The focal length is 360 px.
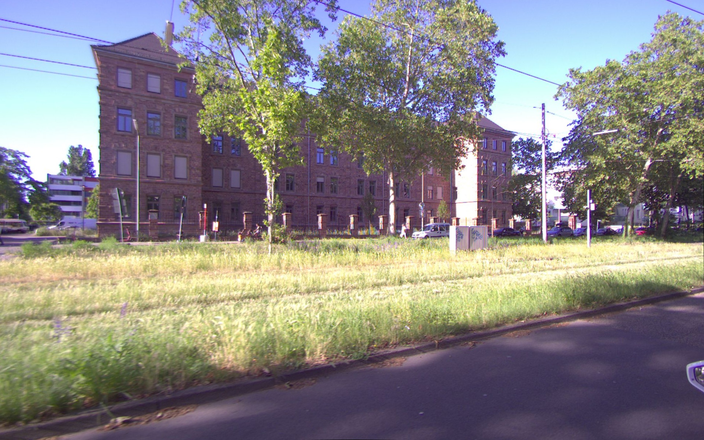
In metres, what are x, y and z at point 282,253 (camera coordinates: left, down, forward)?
(2.50, 1.02, 12.52)

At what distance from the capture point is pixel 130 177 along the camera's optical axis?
3310 cm

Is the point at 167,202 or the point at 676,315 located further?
the point at 167,202

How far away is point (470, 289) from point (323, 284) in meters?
3.05

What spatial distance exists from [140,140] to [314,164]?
20.9 meters

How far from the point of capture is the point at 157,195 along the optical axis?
34.4 m

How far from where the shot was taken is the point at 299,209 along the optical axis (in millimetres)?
47455

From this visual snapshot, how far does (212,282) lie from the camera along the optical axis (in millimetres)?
7345

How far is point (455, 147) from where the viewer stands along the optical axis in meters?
32.1

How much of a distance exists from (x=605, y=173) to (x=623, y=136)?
9.70 meters

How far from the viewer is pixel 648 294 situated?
287 inches

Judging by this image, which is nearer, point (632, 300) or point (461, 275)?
point (632, 300)

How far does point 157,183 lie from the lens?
34.2 meters

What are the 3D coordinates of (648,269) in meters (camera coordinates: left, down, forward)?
(-7.16, 1.10, 8.79)

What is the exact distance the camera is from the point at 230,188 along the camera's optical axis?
141 ft

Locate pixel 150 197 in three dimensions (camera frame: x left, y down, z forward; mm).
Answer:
(19332, -2278, 34205)

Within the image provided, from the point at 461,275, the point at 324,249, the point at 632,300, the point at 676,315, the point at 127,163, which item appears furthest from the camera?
the point at 127,163

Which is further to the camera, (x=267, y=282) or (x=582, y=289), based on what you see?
(x=267, y=282)

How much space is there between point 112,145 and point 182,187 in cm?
665

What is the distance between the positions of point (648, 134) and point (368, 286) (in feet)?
158

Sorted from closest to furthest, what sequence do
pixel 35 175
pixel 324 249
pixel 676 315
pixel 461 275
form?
pixel 676 315
pixel 461 275
pixel 324 249
pixel 35 175

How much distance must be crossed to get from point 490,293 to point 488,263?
501 cm

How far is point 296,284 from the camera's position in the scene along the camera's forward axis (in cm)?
770
